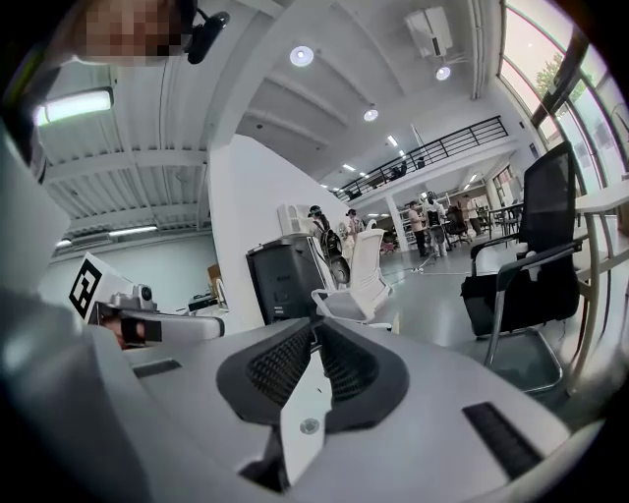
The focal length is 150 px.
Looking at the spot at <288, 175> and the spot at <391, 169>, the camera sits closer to the spot at <288, 175>.
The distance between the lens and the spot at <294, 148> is 18.6 feet.
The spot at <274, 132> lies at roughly 15.5 feet from the camera.
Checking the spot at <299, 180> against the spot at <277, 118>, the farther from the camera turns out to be the spot at <277, 118>.
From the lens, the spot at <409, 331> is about 3.4 feet away.
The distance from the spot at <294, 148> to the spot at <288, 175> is 11.7 feet.
